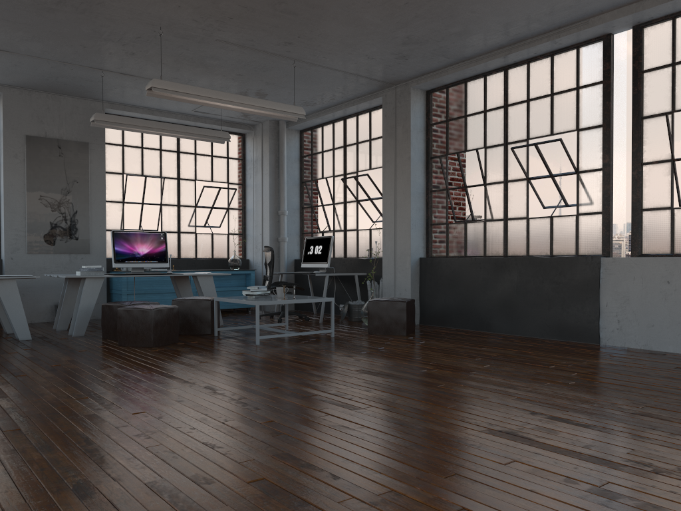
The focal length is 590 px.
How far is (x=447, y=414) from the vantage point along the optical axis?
327 cm

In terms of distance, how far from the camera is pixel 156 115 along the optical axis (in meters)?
9.36

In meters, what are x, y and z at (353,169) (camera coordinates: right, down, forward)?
(0.20, -1.62, 9.31)

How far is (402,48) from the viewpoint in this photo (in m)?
6.67

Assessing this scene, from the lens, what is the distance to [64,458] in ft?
8.37

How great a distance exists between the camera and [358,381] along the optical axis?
13.7 ft

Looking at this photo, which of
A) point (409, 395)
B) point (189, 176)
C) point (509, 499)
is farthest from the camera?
point (189, 176)

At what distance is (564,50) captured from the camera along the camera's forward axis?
252 inches

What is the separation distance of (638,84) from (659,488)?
188 inches

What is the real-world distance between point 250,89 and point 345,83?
53.3 inches

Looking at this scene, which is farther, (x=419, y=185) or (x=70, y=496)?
(x=419, y=185)

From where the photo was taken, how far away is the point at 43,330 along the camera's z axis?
7381 millimetres

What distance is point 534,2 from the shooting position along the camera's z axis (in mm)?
5494

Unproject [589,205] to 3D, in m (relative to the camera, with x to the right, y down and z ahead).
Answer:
(2.63, -0.70, 6.23)

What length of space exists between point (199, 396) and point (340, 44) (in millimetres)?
4455

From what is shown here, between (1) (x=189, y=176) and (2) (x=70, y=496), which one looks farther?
(1) (x=189, y=176)

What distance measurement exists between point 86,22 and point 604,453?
6.00m

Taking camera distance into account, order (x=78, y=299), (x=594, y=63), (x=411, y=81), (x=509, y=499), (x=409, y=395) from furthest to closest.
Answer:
1. (x=411, y=81)
2. (x=78, y=299)
3. (x=594, y=63)
4. (x=409, y=395)
5. (x=509, y=499)

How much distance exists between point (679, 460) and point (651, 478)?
1.01 ft

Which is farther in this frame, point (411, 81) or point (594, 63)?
point (411, 81)

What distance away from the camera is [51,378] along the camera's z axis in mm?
4297

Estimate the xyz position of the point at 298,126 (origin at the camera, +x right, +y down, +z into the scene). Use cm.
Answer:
(-72, -249, 1012)

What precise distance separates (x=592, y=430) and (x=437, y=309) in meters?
4.76
